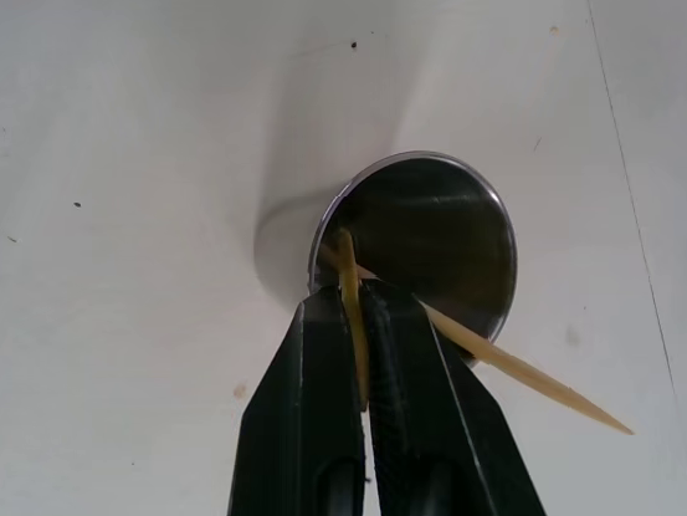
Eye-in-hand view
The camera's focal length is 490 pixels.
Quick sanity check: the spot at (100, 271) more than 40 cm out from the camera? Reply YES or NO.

NO

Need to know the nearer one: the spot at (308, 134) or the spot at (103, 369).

the spot at (103, 369)

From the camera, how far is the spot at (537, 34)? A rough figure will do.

25 cm

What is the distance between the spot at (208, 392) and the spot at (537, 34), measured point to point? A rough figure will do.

24 cm

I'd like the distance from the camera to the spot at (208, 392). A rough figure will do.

19 cm

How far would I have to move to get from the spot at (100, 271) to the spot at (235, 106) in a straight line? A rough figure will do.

8 cm

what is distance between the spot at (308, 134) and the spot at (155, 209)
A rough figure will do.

7 cm

